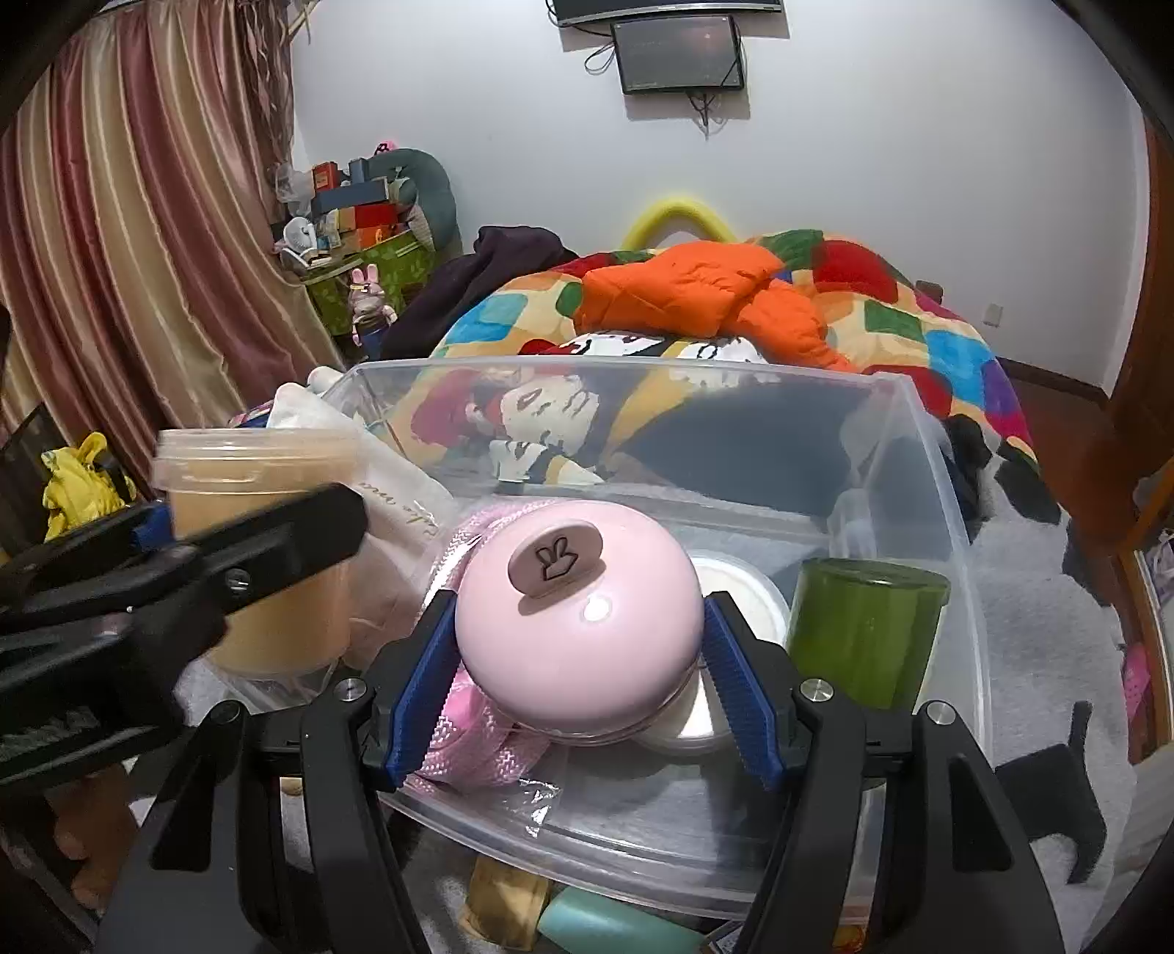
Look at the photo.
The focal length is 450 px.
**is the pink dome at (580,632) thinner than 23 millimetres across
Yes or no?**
no

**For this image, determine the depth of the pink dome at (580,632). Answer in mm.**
About 87 millimetres.

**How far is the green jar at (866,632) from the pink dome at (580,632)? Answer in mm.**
Straight line: 61 millimetres.

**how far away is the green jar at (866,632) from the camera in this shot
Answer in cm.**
It's 7.9 centimetres away.

